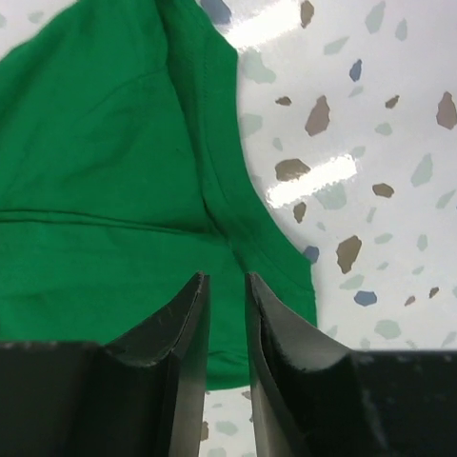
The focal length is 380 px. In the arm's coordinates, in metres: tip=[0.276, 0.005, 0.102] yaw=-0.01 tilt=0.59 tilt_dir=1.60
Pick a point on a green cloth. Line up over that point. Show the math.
Green cloth: at (83, 181)
Where the gripper would land: (231, 222)
Gap right in the picture ≈ -0.089 m
Gap up in the picture ≈ 0.026 m
Picture right, in the arm's axes = (cos(yaw), sin(yaw)) = (cos(-0.01), sin(-0.01)) = (1.000, -0.010)
Picture up, in the arm's axes = (-sin(yaw), cos(yaw)) = (0.010, 1.000)
Move = gap right × picture right + gap up × picture up = -0.089 × (1.000, -0.010) + 0.026 × (0.010, 1.000) = (-0.089, 0.027) m
Target = tip + move = (0.276, 0.005) + (-0.089, 0.027) = (0.187, 0.032) m
Distance to move = √((-0.089)² + 0.027²) = 0.093 m
Lined up to begin with (within 0.02 m)? 0.093 ≥ 0.02, so no
